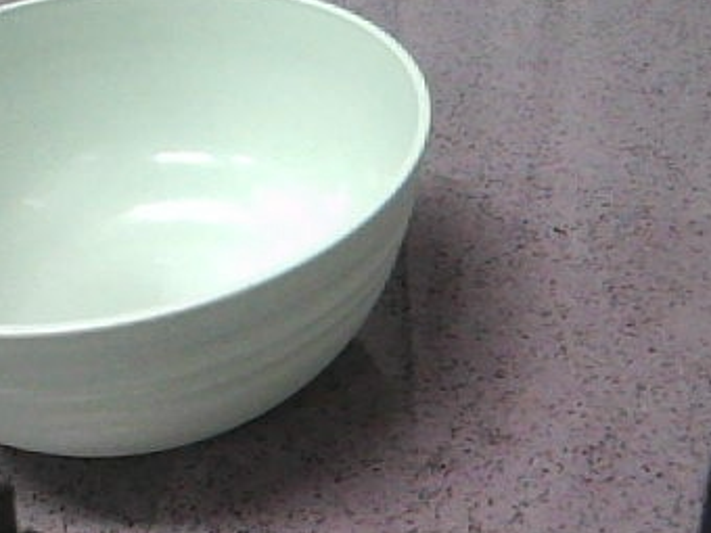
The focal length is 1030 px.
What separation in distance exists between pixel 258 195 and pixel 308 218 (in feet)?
0.087

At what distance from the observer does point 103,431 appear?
0.912 feet

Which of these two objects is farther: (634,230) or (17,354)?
(634,230)

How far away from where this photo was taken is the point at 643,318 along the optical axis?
376 millimetres

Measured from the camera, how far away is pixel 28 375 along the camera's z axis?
252mm

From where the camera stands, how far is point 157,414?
0.895 feet

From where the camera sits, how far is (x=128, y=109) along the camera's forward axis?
0.406 metres

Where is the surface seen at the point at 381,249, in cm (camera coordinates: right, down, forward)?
(0.7, -0.5, 28.7)

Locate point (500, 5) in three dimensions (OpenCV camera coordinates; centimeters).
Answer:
(8.3, -14.9, 58.9)

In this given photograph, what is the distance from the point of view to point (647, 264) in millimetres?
400

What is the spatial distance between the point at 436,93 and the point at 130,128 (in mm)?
169

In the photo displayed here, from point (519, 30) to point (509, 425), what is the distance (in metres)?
0.290

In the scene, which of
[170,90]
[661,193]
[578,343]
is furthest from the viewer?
[661,193]

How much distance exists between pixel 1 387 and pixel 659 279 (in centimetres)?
24.6

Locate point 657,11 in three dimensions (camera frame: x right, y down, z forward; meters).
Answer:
(0.167, -0.141, 0.573)

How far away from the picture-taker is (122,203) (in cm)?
40.8

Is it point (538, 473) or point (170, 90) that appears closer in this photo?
point (538, 473)

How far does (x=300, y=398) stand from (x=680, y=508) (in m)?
0.126

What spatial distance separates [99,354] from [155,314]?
0.018 meters

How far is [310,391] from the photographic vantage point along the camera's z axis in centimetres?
35.4

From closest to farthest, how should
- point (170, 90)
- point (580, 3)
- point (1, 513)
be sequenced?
point (1, 513)
point (170, 90)
point (580, 3)

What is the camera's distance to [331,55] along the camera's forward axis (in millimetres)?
371
